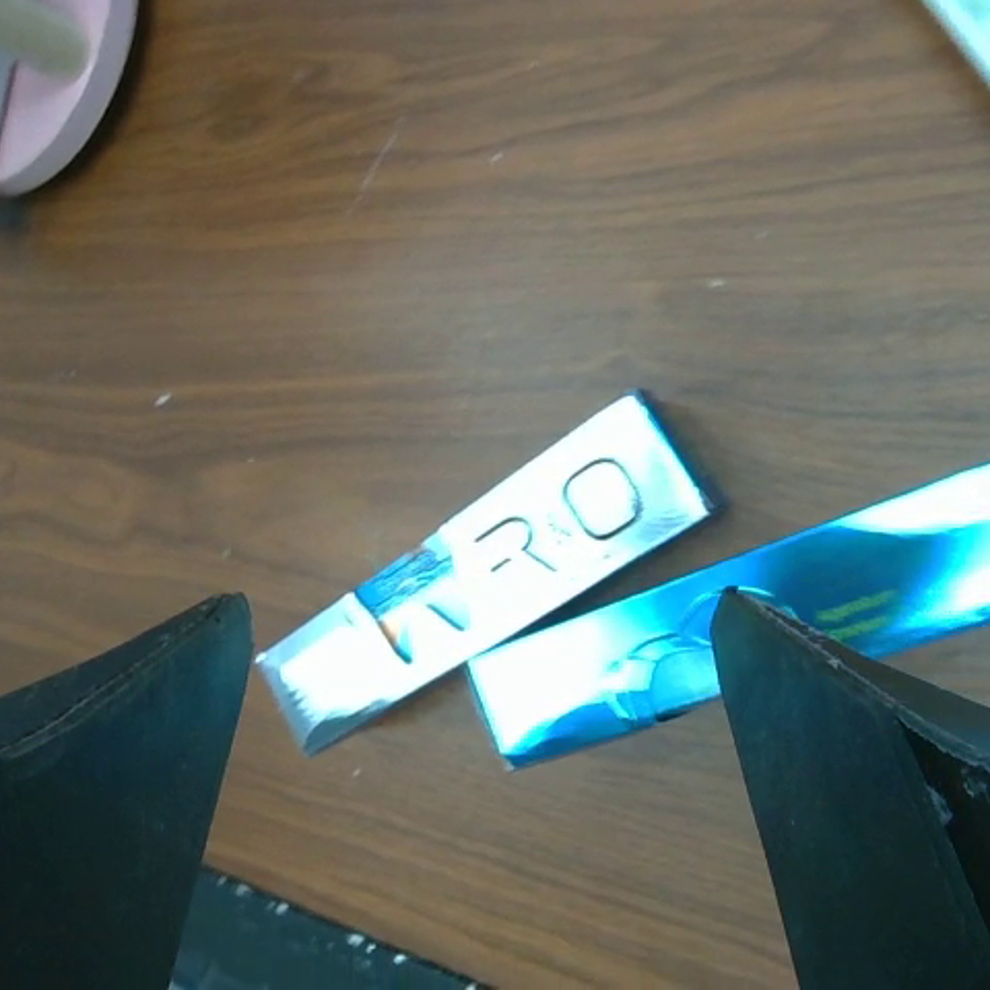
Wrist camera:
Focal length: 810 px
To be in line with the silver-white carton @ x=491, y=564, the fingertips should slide 0.3cm to the right.
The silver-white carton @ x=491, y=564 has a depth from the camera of 28.3cm.
